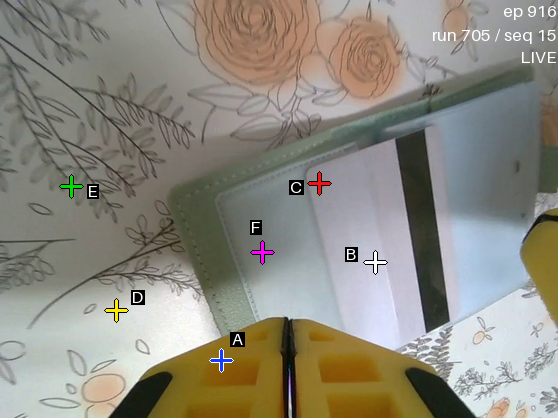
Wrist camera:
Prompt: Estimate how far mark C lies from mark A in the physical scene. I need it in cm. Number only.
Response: 7.2

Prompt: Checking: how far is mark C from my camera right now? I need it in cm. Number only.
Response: 12.2

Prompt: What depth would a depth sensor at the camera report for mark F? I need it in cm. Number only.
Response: 12.0

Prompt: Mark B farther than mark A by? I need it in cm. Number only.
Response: 6.6

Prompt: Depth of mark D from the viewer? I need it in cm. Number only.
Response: 10.8

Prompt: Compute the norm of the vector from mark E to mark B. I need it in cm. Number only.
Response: 10.8

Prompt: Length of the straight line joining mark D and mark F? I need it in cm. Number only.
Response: 5.1

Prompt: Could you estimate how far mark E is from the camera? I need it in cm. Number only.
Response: 9.6

